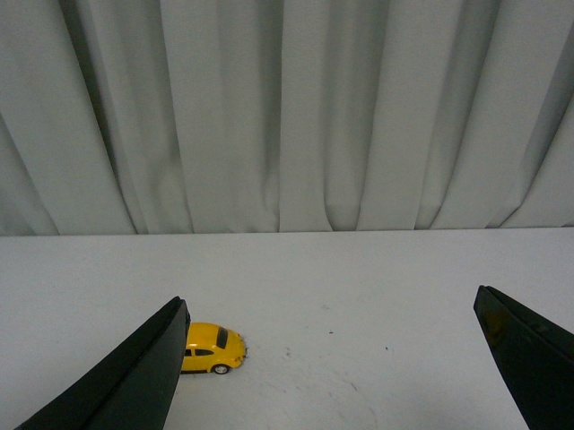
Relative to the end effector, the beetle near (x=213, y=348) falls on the left.
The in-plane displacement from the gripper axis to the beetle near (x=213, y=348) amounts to 81 mm left and 216 mm down.
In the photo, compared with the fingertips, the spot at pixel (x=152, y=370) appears lower.
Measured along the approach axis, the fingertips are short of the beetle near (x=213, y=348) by 165 mm.
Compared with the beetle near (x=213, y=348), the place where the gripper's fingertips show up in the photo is higher.
